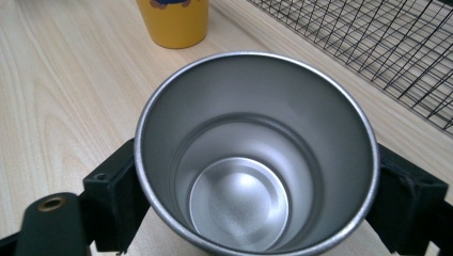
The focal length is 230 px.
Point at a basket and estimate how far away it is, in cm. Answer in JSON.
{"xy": [374, 43], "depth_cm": 24.0}
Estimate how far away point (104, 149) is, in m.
0.16
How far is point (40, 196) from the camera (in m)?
0.14
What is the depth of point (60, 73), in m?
0.20
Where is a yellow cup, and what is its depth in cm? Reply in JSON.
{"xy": [174, 20], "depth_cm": 19.8}
